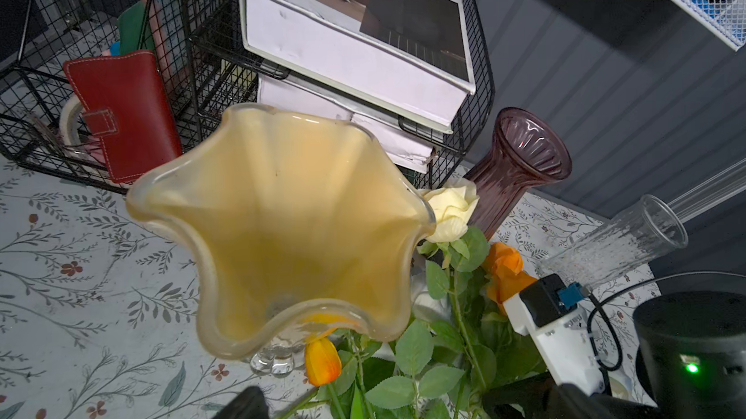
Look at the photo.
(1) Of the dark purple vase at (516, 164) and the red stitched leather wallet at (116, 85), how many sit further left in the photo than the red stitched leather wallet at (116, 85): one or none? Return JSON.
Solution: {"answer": "none"}
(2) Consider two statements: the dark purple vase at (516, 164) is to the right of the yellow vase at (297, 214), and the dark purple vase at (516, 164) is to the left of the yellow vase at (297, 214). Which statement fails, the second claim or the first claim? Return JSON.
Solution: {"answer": "the second claim"}
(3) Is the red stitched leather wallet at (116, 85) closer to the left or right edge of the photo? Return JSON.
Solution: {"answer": "left"}
